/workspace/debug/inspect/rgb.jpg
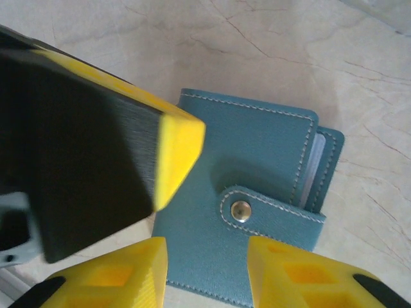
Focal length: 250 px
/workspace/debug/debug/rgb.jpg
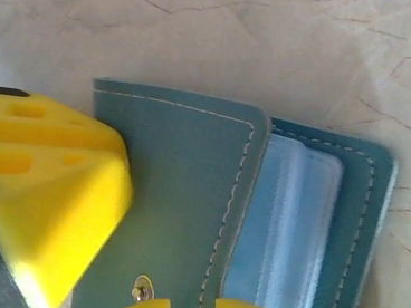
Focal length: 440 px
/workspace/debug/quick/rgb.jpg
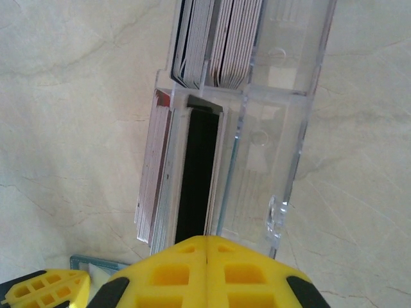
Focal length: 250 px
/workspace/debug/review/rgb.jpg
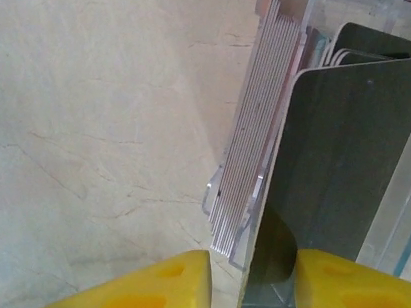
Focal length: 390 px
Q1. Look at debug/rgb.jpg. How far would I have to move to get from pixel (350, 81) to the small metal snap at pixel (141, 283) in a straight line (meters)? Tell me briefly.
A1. 0.071 metres or so.

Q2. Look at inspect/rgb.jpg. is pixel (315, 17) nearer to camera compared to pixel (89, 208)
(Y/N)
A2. N

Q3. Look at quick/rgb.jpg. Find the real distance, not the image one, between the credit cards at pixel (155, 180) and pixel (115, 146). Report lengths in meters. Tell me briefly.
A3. About 0.092 metres, straight-line.

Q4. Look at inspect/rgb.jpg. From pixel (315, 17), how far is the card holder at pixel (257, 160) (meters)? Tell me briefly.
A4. ~0.076 metres

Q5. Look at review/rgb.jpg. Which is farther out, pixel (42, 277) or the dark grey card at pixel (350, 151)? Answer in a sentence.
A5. Pixel (42, 277) is further.

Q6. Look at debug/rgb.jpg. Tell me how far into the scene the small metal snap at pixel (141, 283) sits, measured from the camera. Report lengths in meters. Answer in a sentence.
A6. I'd say 0.112 metres.

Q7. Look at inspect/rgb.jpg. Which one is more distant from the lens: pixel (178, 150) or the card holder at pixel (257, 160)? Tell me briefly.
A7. The card holder at pixel (257, 160), I'd say.

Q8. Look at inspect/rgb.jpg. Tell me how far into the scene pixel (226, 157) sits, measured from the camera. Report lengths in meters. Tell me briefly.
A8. Somewhere near 0.120 metres.

